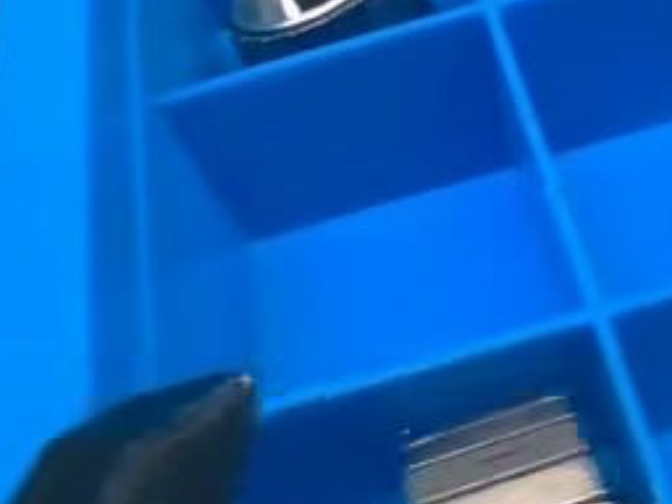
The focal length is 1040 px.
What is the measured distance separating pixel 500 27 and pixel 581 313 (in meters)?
0.05

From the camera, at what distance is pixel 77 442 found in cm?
8.2

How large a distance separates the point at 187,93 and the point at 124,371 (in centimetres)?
5.5

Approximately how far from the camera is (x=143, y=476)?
7.6 cm

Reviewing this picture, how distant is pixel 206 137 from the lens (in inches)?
6.36

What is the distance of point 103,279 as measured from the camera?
11.9cm

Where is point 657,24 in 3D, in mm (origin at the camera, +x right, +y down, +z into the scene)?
(49, -35, 154)

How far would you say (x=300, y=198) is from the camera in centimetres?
17.1

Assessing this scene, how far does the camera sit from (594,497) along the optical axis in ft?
0.35

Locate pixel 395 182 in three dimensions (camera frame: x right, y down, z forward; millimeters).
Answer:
(10, -12, 171)

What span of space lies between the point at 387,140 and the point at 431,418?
0.06 meters

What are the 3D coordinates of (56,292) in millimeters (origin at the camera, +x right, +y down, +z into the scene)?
(-29, 4, 115)

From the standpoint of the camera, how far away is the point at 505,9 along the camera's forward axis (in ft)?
0.49

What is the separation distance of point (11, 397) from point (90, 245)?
1.9 centimetres

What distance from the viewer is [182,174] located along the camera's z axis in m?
0.16

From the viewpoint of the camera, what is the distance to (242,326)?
160 millimetres
